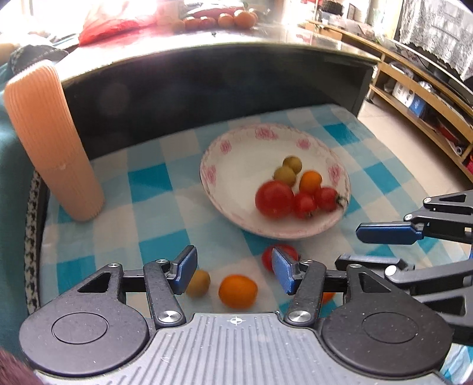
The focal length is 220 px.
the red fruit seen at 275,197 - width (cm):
4.1
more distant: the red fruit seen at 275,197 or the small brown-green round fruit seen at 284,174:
small brown-green round fruit
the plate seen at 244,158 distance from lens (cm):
29.8
